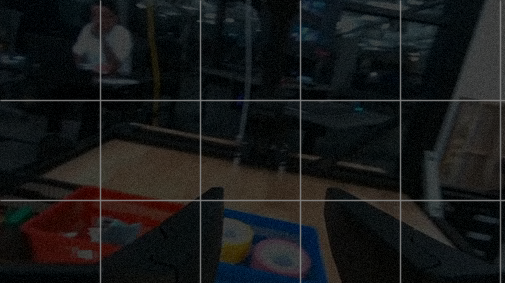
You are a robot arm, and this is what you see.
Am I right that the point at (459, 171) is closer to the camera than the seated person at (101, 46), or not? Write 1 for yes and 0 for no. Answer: 0
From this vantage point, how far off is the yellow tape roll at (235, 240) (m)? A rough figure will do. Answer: 0.4 m
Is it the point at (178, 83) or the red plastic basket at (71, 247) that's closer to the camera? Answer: The red plastic basket at (71, 247)
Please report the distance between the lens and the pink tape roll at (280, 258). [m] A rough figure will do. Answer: 0.3 m
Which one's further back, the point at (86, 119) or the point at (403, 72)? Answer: The point at (403, 72)
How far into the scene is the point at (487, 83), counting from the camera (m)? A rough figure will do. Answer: 3.2 m
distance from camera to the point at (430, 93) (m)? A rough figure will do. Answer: 0.7 m
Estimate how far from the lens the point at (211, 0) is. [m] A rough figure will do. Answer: 3.3 m
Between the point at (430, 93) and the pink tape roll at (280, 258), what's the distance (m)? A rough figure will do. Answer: 0.6 m
